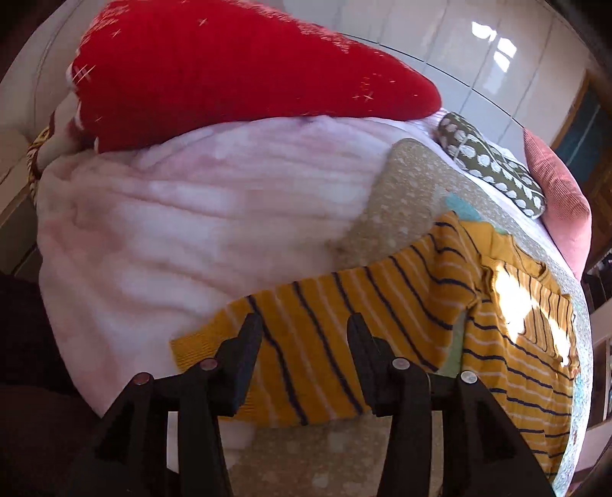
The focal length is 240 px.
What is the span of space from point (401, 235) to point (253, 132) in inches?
10.93

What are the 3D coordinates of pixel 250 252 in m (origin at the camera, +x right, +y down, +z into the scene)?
(-0.051, -0.004, 0.215)

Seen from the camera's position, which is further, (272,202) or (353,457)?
(272,202)

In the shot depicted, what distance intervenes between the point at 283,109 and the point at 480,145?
1.526ft

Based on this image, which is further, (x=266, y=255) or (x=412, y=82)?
(x=412, y=82)

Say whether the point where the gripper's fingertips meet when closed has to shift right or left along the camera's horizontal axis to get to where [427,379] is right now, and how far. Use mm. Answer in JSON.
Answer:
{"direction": "right", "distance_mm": 41}

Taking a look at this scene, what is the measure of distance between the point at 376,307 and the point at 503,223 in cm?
41.1

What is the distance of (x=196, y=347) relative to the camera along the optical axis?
145mm

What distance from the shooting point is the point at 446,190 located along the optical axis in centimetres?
36.9

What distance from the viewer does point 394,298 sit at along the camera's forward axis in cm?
21.7

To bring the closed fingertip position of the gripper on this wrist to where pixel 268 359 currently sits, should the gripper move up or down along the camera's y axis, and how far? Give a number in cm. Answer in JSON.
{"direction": "down", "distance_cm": 3.9}

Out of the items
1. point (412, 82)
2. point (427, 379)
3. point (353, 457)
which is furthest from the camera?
point (412, 82)

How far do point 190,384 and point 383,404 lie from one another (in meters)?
0.063

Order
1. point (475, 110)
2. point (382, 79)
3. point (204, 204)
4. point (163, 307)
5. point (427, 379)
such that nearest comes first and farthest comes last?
1. point (427, 379)
2. point (163, 307)
3. point (204, 204)
4. point (382, 79)
5. point (475, 110)

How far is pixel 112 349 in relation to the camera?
0.128 m

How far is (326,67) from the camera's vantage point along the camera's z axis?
31.4cm

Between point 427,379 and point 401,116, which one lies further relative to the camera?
point 401,116

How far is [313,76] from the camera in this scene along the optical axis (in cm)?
32.0

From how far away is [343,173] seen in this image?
1.056ft

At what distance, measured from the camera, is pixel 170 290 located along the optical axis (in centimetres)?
17.5

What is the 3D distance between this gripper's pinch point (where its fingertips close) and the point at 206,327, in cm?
7.7

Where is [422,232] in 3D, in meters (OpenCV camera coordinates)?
(0.157, -0.034, 0.287)

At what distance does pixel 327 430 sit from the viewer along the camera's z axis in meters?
0.139

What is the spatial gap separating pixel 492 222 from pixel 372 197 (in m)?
0.293

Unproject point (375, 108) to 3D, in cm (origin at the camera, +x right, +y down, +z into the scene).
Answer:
(15.7, -33.4, 43.3)

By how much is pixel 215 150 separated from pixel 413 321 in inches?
13.09

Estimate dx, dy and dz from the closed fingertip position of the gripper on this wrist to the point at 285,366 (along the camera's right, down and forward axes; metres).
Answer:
(-0.014, 0.044, 0.026)
